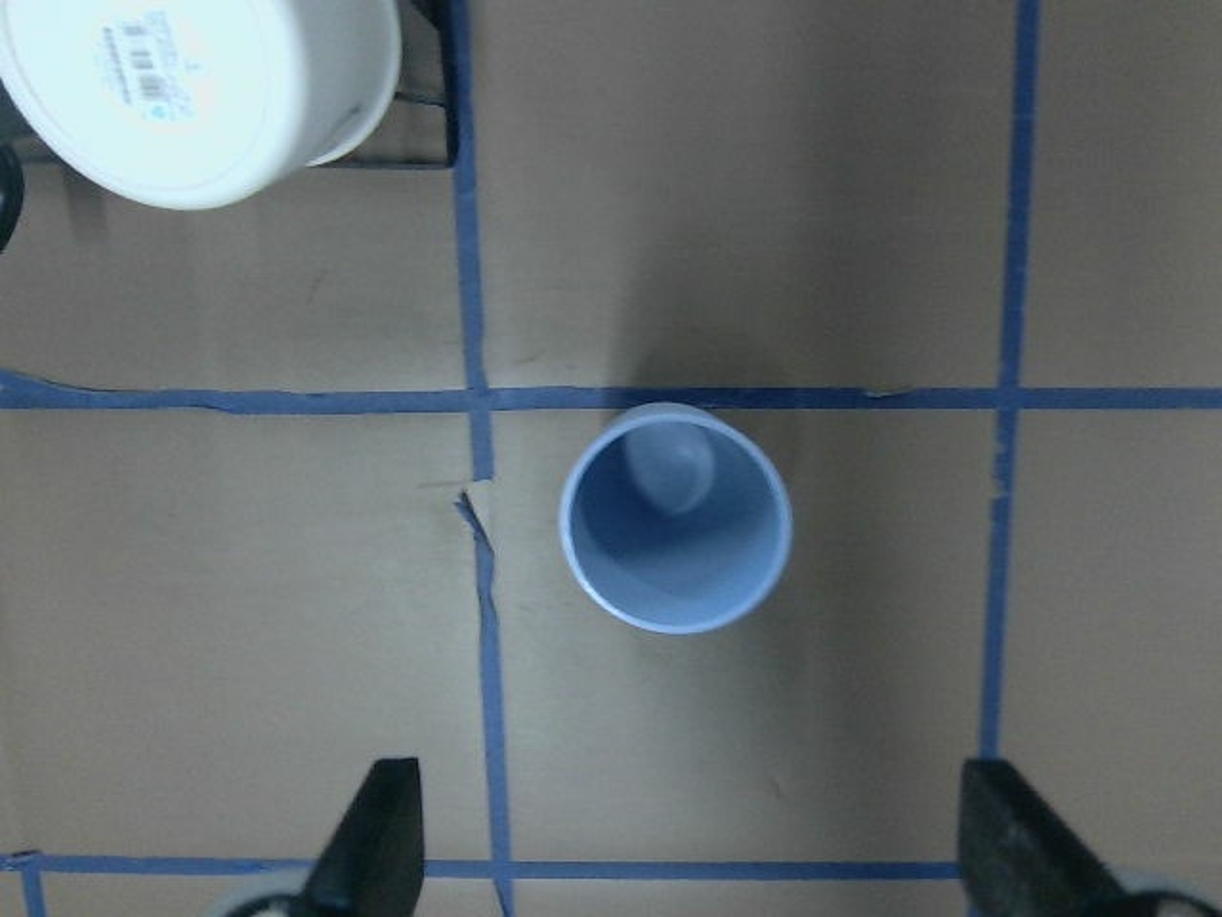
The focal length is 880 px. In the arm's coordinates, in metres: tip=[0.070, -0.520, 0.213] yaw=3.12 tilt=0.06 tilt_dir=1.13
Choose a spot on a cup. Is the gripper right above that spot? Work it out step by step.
Cup: at (676, 518)
Going straight down, the gripper lands at: (656, 508)
Error right in the image ≈ 0.008 m
Error up in the image ≈ -0.004 m
Image right, in the arm's axes = (cos(yaw), sin(yaw)) = (cos(3.12), sin(3.12)) = (-1.000, 0.022)
Image up, in the arm's axes = (-sin(yaw), cos(yaw)) = (-0.022, -1.000)
Move = error right × image right + error up × image up = 0.008 × (-1.000, 0.022) + (-0.004) × (-0.022, -1.000) = (-0.008, 0.004) m
Goal = tip + move = (0.070, -0.520) + (-0.008, 0.004) = (0.062, -0.516) m
Distance to move = √((-0.008)² + 0.004²) = 0.009 m
Lined up (within 0.02 m)? 0.009 < 0.02, so yes
